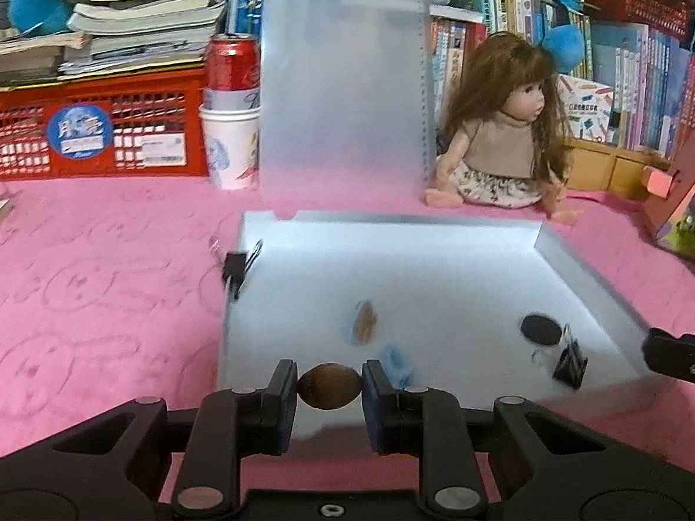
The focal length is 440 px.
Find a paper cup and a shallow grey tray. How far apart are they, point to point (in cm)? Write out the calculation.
Paper cup: pixel (231, 134), depth: about 48.6 cm
Shallow grey tray: pixel (453, 288), depth: about 35.4 cm
Gap across the image: about 27.6 cm
Depth gap = 48.6 - 35.4 = 13.2 cm
Distance = sqrt(gap across the image^2 + depth gap^2) = sqrt(27.6^2 + 13.2^2) = 30.6 cm
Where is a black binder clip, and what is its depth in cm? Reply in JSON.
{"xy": [570, 367], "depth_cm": 26.3}
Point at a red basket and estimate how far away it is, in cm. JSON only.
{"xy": [159, 103], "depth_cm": 51.2}
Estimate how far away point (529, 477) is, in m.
0.064
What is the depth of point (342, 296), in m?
0.333
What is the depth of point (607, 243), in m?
0.489
